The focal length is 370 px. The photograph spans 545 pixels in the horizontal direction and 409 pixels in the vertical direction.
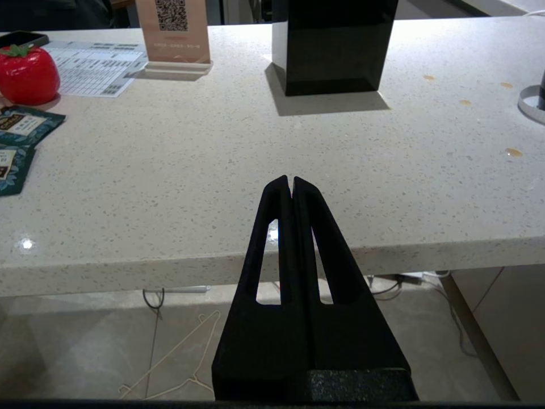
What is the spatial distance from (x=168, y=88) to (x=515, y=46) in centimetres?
59.2

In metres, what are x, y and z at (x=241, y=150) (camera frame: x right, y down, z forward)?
(-0.034, -0.060, 0.414)

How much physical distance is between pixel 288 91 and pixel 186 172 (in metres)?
0.206

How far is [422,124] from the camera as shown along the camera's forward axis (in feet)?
1.507

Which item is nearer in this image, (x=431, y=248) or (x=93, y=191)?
(x=431, y=248)

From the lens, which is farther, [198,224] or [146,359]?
[146,359]

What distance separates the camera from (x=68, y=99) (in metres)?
0.505

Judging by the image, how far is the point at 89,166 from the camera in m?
0.388

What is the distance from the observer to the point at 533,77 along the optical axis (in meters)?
0.565

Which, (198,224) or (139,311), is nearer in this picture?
(198,224)

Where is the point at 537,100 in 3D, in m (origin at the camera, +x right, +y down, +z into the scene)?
(0.340, -0.133, 0.488)

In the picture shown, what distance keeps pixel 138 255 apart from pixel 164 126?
207 millimetres

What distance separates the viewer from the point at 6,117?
0.445 m

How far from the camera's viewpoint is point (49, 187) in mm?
361

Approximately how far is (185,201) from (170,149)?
94 millimetres

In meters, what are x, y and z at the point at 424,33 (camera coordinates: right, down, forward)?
(0.287, -0.323, 0.713)

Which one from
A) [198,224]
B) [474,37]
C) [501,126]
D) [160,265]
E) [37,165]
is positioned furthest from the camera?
[474,37]

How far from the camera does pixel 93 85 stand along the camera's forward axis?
0.539 metres

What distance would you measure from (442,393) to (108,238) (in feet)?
3.508

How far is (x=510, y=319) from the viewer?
98.1cm

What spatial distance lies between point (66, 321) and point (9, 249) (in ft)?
3.466

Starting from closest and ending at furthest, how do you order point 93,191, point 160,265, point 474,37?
point 160,265
point 93,191
point 474,37

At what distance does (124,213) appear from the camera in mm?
335
